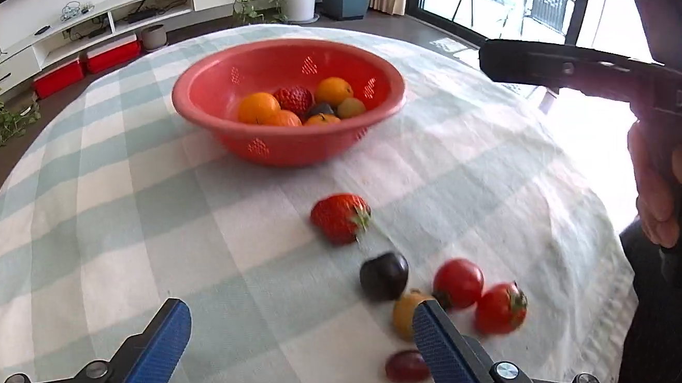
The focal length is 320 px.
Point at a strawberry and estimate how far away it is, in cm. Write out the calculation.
Location: (339, 218)
Opposite edges: (323, 235), (359, 196)
Apparent size = sqrt((359 - 323)^2 + (235 - 196)^2) = 53 px
Real size ≈ 3.3 cm
Distance = focal length * real size / apparent size = 320 * 3.3 / 53 = 19.9 cm
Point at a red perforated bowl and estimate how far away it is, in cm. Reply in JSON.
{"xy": [365, 126], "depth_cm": 19.6}
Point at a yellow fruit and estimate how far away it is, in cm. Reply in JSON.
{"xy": [405, 313], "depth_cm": 15.6}
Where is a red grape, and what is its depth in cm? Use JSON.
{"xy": [407, 366], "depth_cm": 14.0}
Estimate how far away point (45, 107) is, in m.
1.353
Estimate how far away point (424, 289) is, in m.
0.185
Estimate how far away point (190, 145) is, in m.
0.276
